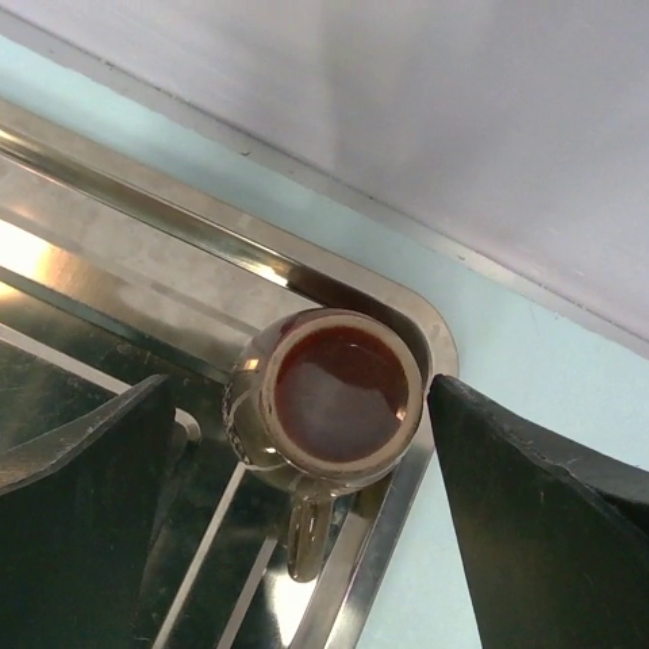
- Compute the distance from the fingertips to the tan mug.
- ~0.015 m
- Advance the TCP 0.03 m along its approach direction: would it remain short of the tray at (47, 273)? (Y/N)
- Y
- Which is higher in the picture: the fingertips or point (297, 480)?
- The fingertips
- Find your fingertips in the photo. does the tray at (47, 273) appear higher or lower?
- Higher
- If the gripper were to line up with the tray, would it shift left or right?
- Left
